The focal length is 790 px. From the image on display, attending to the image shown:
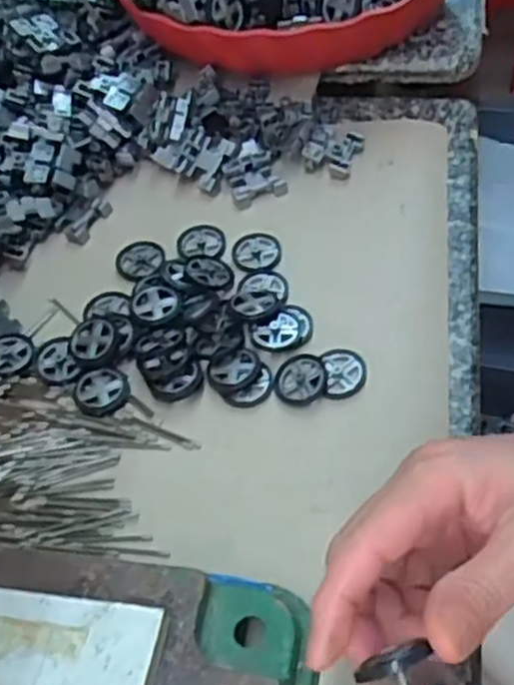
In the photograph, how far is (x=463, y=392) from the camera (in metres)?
0.378

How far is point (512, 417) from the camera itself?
113.1 centimetres

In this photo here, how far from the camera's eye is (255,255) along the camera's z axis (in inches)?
17.55

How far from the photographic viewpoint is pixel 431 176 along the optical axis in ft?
1.548

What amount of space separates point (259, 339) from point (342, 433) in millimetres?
68

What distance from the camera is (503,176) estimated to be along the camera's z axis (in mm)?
1196

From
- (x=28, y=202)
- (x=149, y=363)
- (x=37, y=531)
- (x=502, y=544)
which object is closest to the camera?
(x=502, y=544)

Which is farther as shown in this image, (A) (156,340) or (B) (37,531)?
(A) (156,340)

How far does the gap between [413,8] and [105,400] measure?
29.3 cm

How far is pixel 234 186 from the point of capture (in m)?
0.483

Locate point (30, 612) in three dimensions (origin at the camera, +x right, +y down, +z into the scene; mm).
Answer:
(-80, 96, 284)

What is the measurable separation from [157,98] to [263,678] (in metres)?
0.364

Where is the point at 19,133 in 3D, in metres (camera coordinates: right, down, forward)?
(-0.137, -0.121, 0.476)

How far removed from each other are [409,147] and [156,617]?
32.8 centimetres

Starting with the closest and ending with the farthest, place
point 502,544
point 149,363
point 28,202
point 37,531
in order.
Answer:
point 502,544
point 37,531
point 149,363
point 28,202

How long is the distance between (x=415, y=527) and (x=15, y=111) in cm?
38.7

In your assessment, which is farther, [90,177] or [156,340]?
[90,177]

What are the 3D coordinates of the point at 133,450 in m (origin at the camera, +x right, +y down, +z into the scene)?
(-0.058, 0.052, 0.380)

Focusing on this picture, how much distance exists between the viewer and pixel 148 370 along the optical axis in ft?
1.301

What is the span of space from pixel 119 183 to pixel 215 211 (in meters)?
0.069

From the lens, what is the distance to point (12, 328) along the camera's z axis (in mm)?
431

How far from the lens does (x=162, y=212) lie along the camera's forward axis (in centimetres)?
48.1

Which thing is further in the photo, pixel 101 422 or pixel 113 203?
pixel 113 203
